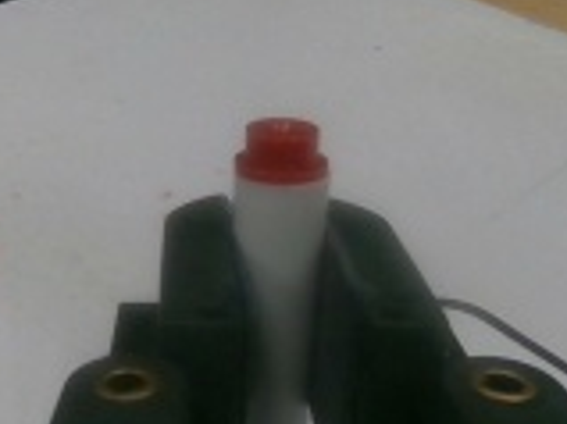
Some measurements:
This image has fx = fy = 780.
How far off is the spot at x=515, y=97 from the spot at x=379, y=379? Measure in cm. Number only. 29
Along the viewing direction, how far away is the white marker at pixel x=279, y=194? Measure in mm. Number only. 89
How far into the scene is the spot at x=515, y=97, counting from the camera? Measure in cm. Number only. 34
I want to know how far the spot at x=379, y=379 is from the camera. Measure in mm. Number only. 76
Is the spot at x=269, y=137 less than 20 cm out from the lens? yes
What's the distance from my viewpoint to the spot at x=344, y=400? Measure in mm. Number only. 80
